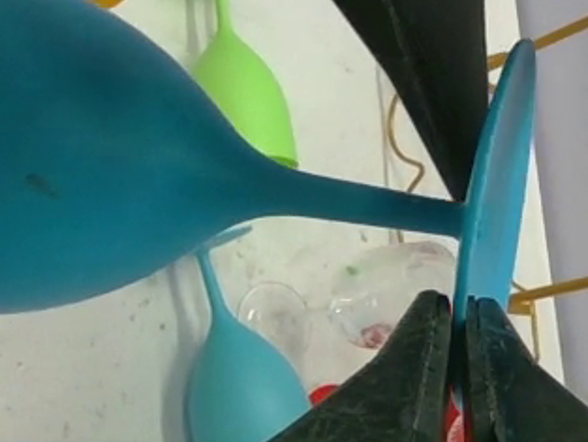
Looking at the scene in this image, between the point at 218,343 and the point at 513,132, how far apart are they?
439 millimetres

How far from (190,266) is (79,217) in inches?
18.03

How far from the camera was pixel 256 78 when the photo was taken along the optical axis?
61.4cm

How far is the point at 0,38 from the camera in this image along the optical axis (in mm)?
175

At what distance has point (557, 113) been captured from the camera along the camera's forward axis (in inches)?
36.23

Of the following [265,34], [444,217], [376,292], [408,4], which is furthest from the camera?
[265,34]

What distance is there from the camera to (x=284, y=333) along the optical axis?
0.666 meters

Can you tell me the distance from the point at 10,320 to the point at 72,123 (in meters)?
0.405

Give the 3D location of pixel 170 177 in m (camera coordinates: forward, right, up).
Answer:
(0.174, -0.024, 0.009)

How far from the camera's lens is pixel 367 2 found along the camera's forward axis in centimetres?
13.8

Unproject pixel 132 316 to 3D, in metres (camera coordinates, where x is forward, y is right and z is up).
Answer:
(0.595, -0.106, -0.065)

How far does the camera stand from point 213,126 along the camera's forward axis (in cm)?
18.0

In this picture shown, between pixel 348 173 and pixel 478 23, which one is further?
pixel 348 173

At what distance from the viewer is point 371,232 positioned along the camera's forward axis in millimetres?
748

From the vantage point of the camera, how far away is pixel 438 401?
9.1 cm

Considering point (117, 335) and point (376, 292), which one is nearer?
point (376, 292)

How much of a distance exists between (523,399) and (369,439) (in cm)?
2.0

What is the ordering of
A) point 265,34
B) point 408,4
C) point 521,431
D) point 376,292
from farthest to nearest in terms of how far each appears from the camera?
point 265,34 > point 376,292 > point 408,4 > point 521,431

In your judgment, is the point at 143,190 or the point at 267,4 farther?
the point at 267,4

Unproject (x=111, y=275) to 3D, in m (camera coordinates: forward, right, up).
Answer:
(0.186, -0.037, -0.012)

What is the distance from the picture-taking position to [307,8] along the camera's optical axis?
76.5cm

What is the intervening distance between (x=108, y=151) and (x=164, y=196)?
0.046 feet

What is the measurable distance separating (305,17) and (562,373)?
0.475 metres
